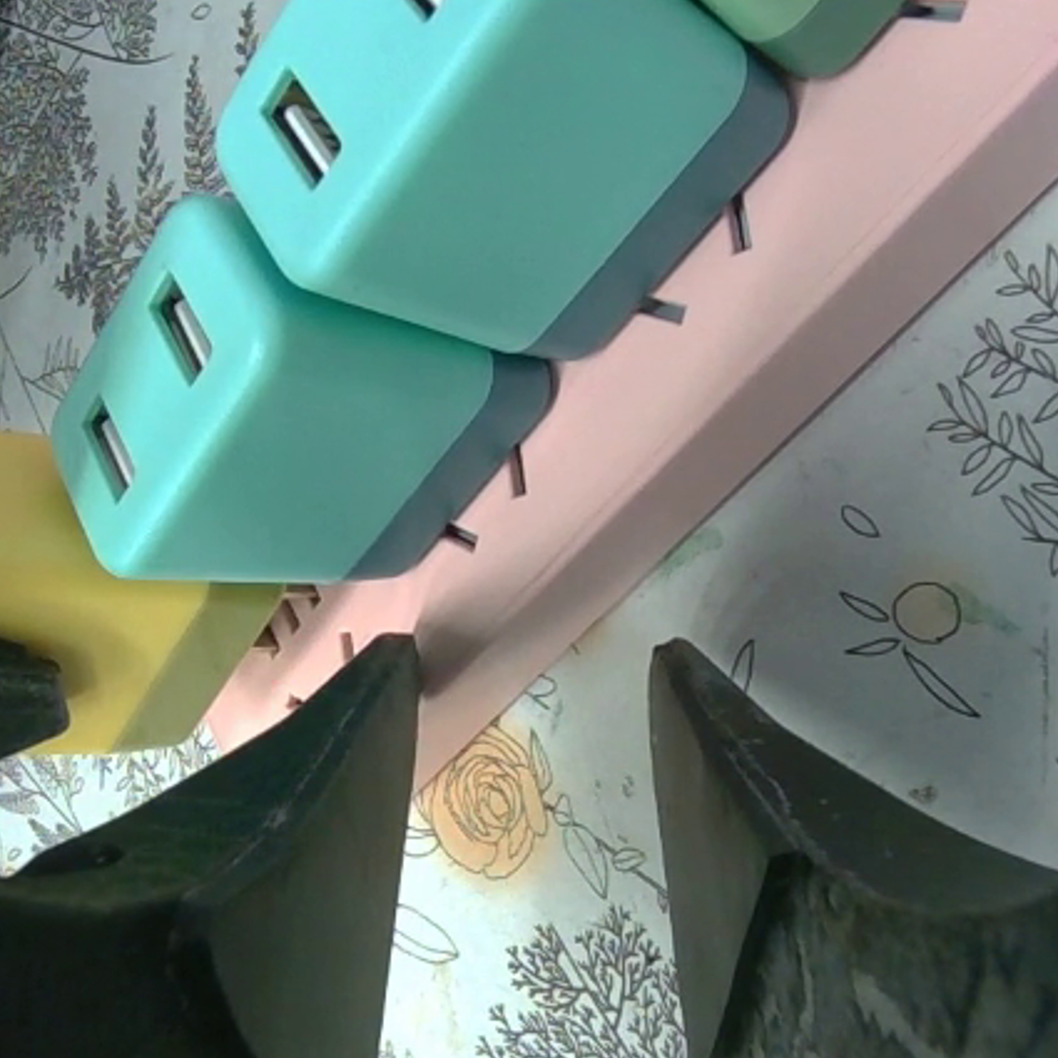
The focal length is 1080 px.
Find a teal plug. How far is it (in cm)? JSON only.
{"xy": [285, 431], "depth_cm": 11.1}
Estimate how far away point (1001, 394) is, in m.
0.132
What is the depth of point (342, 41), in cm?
9.5
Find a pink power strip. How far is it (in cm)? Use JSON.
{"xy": [982, 98], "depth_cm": 10.7}
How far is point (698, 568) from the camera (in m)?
0.157
